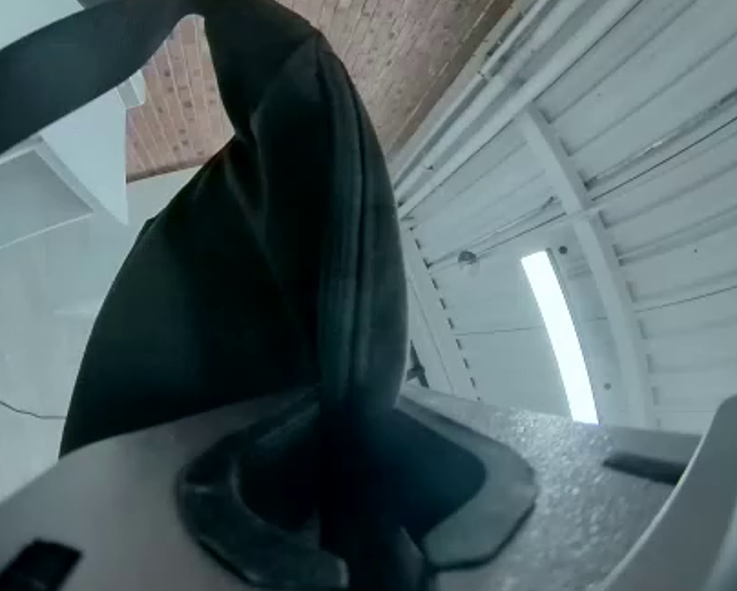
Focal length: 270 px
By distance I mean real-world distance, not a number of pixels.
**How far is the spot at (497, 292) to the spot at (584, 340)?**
97 cm.

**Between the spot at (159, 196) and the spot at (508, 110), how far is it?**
197 cm.

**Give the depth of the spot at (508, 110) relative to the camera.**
123 cm.

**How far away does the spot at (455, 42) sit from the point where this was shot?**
110 cm.

